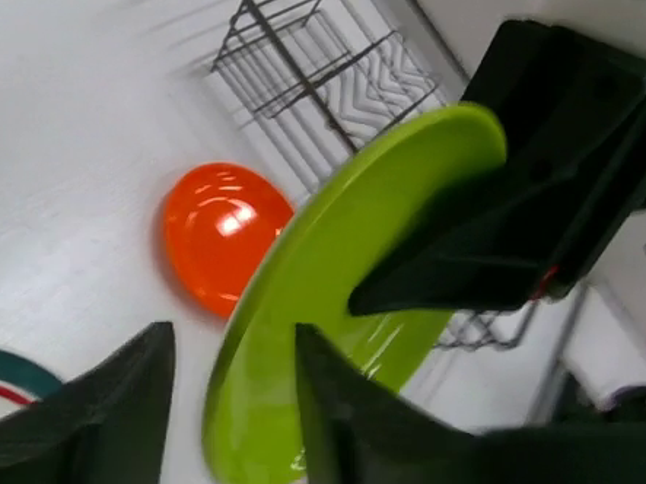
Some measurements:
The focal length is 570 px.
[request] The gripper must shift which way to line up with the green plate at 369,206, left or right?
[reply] Right.
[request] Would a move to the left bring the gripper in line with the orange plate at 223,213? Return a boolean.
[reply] True
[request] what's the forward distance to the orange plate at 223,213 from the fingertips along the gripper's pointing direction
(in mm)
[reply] About 281 millimeters.
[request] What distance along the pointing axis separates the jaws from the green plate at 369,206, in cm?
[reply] About 4.6 centimeters.
